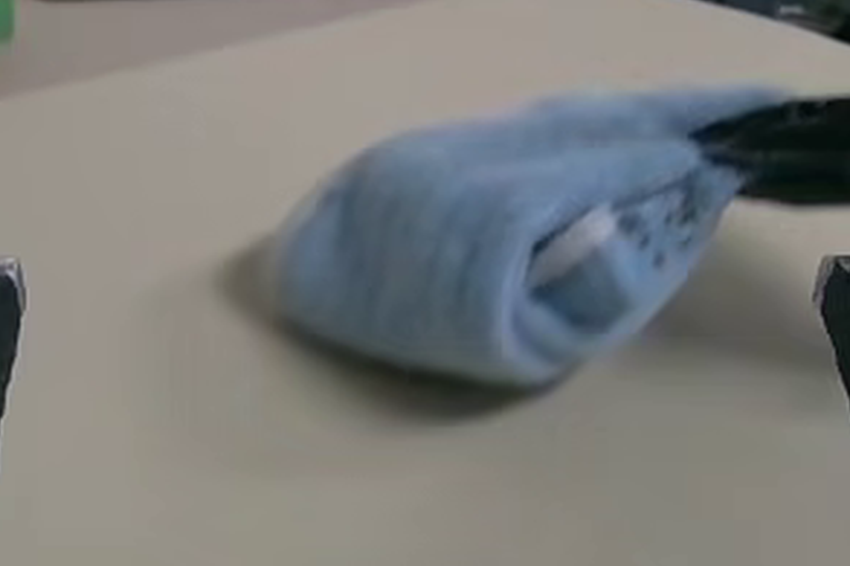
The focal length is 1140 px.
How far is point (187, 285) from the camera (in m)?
0.39
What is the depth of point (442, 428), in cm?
32.8
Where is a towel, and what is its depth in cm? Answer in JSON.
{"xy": [500, 251], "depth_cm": 30.2}
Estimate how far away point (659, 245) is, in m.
0.32
